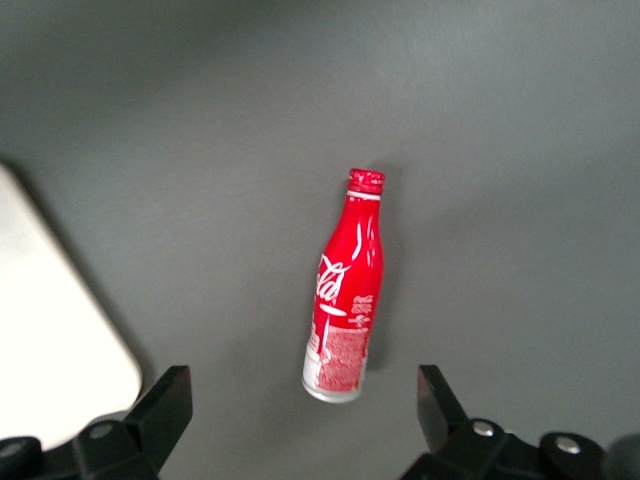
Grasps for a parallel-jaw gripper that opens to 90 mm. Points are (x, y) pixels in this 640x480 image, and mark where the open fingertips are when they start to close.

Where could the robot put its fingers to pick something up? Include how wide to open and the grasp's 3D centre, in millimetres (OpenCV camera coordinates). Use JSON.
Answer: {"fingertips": [[304, 275], [391, 288]], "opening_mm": 72, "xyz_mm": [19, 35, 320]}

